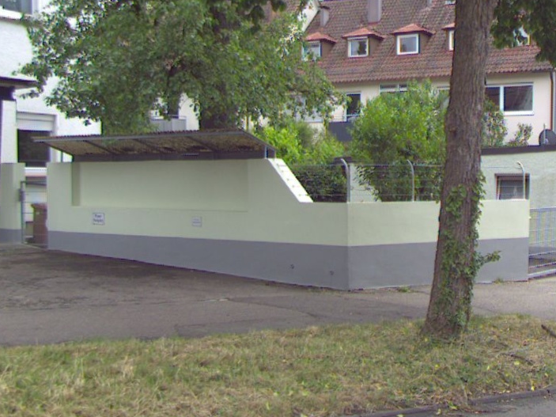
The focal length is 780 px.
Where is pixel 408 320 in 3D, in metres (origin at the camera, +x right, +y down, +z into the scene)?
(1.37, 1.12, 8.01)

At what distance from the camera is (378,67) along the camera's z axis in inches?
1504

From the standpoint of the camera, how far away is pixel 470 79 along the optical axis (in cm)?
692

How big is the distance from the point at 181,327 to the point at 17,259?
203 inches

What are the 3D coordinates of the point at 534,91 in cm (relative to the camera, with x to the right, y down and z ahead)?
(1163, -508, 3446)

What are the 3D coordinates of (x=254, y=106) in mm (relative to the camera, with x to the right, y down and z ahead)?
(-359, -1554, 12394)

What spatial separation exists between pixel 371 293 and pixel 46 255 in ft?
18.4

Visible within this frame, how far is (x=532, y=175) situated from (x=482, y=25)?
33.7 feet

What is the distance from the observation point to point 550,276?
1271cm

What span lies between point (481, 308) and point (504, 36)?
12.8 ft

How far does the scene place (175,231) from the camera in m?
13.0

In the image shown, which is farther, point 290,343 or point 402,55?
point 402,55

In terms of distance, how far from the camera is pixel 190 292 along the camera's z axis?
10186 millimetres

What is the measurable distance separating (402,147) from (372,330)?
18.9 ft

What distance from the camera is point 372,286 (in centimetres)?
1103

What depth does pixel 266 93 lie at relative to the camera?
14.3m

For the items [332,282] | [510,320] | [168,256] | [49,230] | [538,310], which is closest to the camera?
[510,320]

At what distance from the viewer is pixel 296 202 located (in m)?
11.5

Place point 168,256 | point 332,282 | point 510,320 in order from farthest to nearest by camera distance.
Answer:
1. point 168,256
2. point 332,282
3. point 510,320

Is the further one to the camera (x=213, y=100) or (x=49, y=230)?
(x=49, y=230)

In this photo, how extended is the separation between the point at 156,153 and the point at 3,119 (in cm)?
562

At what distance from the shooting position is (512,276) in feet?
40.5

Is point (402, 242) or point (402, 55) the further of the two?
point (402, 55)
